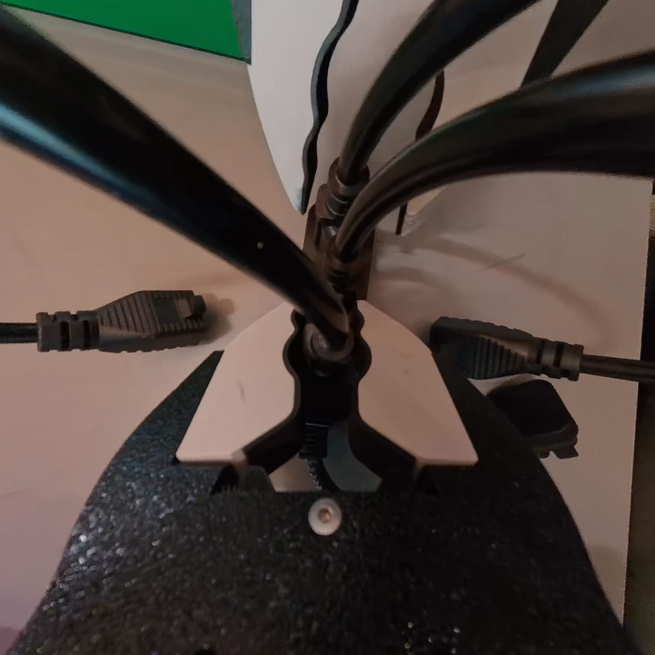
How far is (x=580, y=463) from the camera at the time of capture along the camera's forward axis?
16.5 cm

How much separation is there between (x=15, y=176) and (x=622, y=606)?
444 millimetres

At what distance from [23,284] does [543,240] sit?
0.33 metres

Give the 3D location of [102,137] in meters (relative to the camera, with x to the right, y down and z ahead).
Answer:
(-0.021, -0.018, 0.026)

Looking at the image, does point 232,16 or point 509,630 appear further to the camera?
point 232,16

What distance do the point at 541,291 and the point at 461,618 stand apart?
0.630 feet

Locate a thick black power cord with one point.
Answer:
(149, 159)

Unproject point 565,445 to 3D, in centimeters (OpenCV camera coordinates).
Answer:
(11.2, 5.5, 12.9)

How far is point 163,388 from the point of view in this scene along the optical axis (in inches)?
6.43

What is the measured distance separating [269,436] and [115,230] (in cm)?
18.1

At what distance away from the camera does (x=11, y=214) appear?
17.0cm

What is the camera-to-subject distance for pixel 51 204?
0.17 meters

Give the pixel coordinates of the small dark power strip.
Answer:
(358, 273)

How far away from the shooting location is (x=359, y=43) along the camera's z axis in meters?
0.19

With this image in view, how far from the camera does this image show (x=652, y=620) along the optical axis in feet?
0.51

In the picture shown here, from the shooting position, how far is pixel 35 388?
160 mm

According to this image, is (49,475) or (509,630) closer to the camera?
(509,630)

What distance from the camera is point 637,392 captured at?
0.17 meters

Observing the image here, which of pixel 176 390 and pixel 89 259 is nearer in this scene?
pixel 176 390
